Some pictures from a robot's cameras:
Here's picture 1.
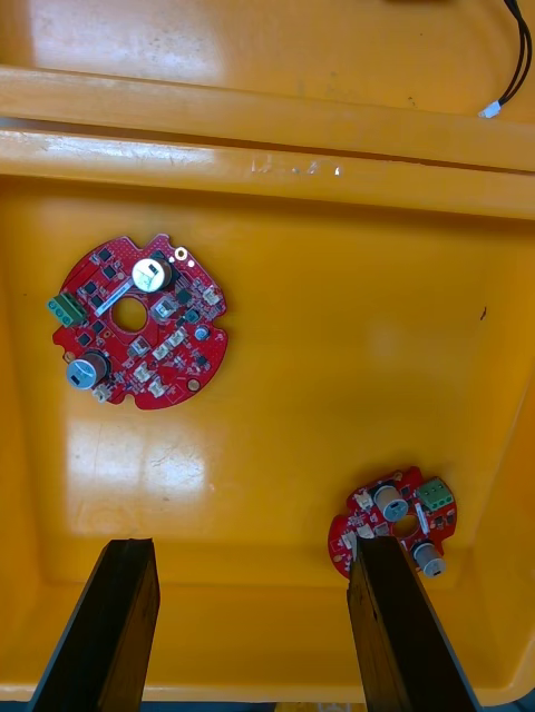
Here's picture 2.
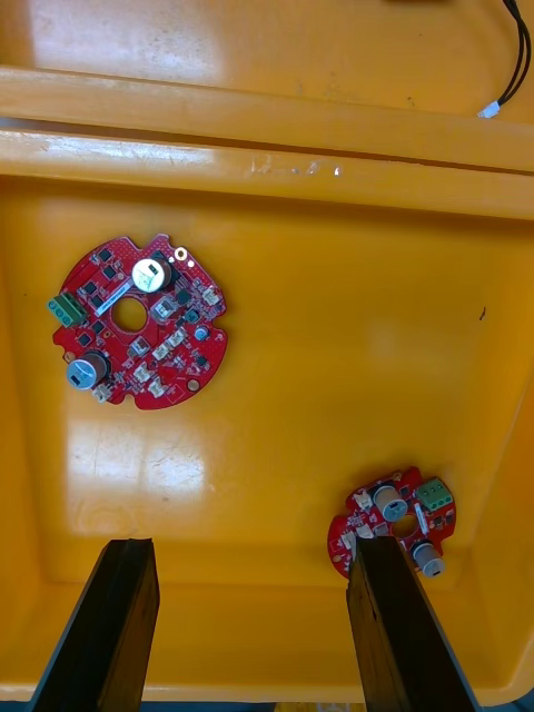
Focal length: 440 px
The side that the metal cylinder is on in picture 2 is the right.
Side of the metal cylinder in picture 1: right.
